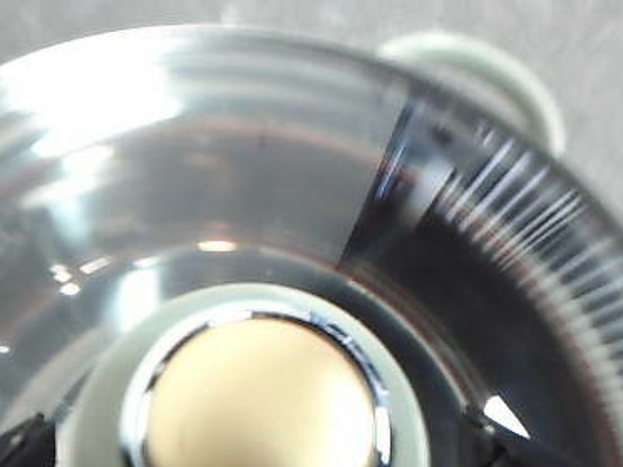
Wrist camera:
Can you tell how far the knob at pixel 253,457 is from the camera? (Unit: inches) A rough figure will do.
Approximately 5 in.
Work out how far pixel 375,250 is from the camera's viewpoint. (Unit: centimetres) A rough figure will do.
Its depth is about 27 cm.
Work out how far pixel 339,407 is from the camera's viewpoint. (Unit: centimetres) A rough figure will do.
13 cm or so.
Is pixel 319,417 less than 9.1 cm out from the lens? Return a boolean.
false
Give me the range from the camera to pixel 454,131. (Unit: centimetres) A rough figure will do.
Approximately 23 cm.
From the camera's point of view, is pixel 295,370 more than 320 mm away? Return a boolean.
false
